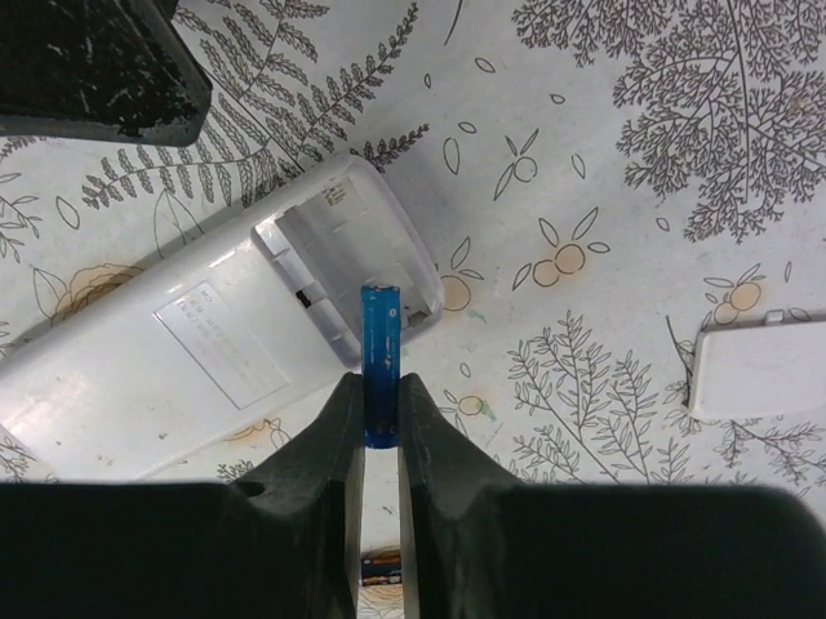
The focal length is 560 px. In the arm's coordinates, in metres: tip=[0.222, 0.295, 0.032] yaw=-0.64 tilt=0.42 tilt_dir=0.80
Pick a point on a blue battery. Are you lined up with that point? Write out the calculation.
Blue battery: at (381, 306)
Spot straight below the gripper: (377, 334)
Gap right in the picture: about -0.001 m
Gap up in the picture: about 0.024 m
Picture right, in the arm's axes = (cos(yaw), sin(yaw)) = (cos(-0.64), sin(-0.64)) = (0.802, -0.597)
Picture up, in the arm's axes = (-sin(yaw), cos(yaw)) = (0.597, 0.802)
Move = gap right * picture right + gap up * picture up = -0.001 * (0.802, -0.597) + 0.024 * (0.597, 0.802) = (0.014, 0.020) m
New position = tip + move = (0.222, 0.295) + (0.014, 0.020) = (0.236, 0.315) m
Distance to move = sqrt(0.014^2 + 0.020^2) = 0.024 m
Lined up (within 0.02 m)? 0.024 >= 0.02, so no
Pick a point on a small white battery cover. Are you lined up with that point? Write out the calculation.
Small white battery cover: at (764, 366)
Spot straight below the gripper: (377, 334)
Gap right in the picture: about 0.127 m
Gap up in the picture: about -0.014 m
Picture right, in the arm's axes = (cos(yaw), sin(yaw)) = (cos(-0.64), sin(-0.64)) = (0.802, -0.597)
Picture up, in the arm's axes = (-sin(yaw), cos(yaw)) = (0.597, 0.802)
Move = gap right * picture right + gap up * picture up = 0.127 * (0.802, -0.597) + (-0.014) * (0.597, 0.802) = (0.093, -0.087) m
New position = tip + move = (0.222, 0.295) + (0.093, -0.087) = (0.315, 0.208) m
Distance to move = sqrt(0.093^2 + (-0.087)^2) = 0.127 m
Lined up (within 0.02 m)? 0.127 >= 0.02, so no
